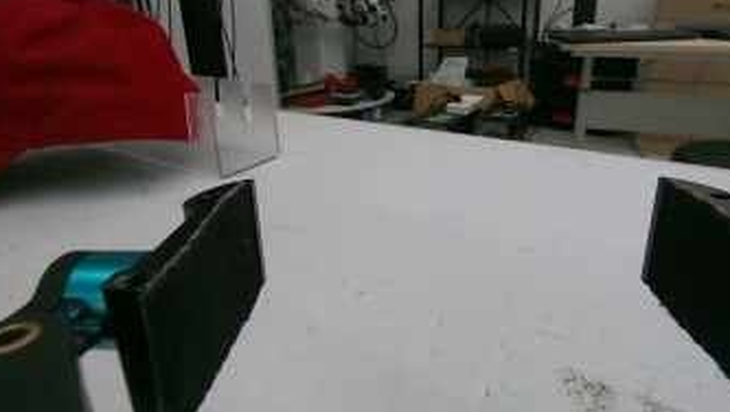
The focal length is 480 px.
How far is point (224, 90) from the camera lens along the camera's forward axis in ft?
1.328

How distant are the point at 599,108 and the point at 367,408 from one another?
1857 mm

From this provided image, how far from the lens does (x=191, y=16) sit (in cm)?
123.5

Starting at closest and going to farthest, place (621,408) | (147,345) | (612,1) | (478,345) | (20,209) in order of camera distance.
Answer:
(147,345) < (621,408) < (478,345) < (20,209) < (612,1)

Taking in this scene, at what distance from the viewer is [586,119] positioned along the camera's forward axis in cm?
177.1

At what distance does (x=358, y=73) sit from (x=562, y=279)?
10.741 ft

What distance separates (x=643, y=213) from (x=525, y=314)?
145mm

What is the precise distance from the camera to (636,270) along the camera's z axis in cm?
23.4

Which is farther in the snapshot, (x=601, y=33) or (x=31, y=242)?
(x=601, y=33)

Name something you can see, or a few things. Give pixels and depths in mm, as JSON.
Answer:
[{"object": "cap", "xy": [38, 77], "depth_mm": 343}]

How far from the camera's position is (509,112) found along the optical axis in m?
1.837

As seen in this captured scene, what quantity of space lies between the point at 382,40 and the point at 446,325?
138.37 inches

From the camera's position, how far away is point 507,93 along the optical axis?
262.4 centimetres

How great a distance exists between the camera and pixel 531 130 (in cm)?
277.6

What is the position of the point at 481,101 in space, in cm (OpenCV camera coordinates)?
(46.6, -41.6, 186.0)

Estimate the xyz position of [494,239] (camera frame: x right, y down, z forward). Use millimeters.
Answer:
(76, 20, 274)

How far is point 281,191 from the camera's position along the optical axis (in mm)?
360

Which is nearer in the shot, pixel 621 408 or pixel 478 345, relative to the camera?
pixel 621 408
